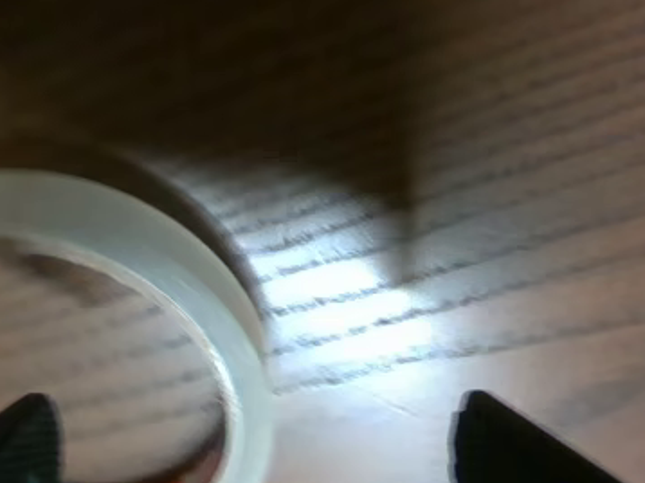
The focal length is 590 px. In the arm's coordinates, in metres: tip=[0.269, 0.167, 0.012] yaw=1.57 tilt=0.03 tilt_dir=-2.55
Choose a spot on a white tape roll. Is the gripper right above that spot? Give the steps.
White tape roll: at (74, 220)
Where the gripper would land: (253, 371)
Error right in the picture ≈ -0.032 m
Error up in the picture ≈ 0.030 m
Picture right, in the arm's axes = (cos(yaw), sin(yaw)) = (cos(1.57), sin(1.57)) = (0.001, 1.000)
Picture up, in the arm's axes = (-sin(yaw), cos(yaw)) = (-1.000, 0.001)
Move = error right · picture right + error up · picture up = -0.032 · (0.001, 1.000) + 0.030 · (-1.000, 0.001) = (-0.030, -0.032) m
New position = tip + move = (0.269, 0.167) + (-0.030, -0.032) = (0.239, 0.135) m
Length of the move = √((-0.030)² + (-0.032)²) = 0.044 m
Lined up (within 0.02 m)? 0.044 ≥ 0.02, so no
